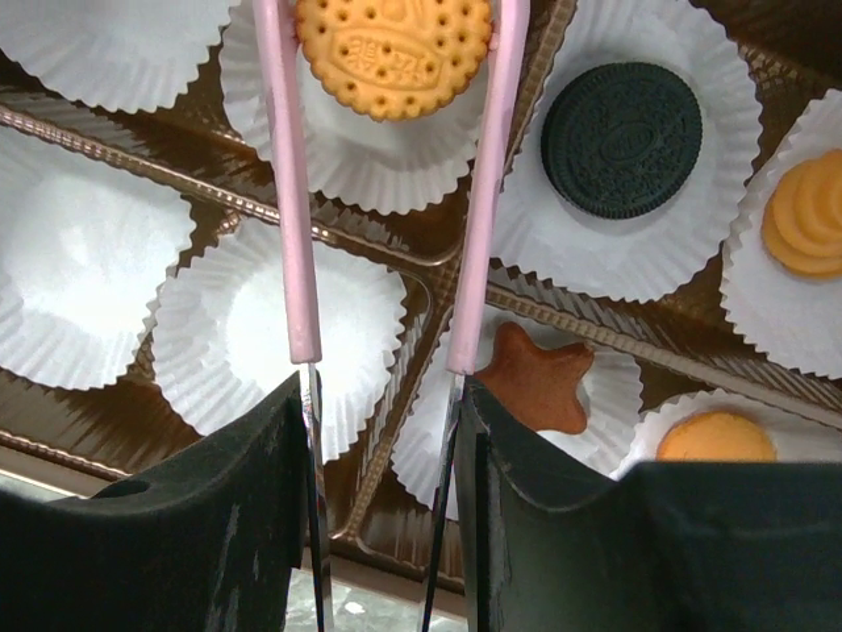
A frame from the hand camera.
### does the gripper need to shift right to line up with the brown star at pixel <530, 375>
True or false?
True

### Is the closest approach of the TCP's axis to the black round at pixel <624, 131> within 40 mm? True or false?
False

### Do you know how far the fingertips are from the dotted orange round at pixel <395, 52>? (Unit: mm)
83 mm

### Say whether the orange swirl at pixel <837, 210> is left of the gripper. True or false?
False

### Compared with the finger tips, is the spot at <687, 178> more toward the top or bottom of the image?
Top

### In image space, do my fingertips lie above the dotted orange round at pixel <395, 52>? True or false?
False

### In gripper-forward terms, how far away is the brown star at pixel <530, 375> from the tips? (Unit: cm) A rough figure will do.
3 cm

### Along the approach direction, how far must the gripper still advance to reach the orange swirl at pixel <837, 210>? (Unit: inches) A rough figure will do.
2 in

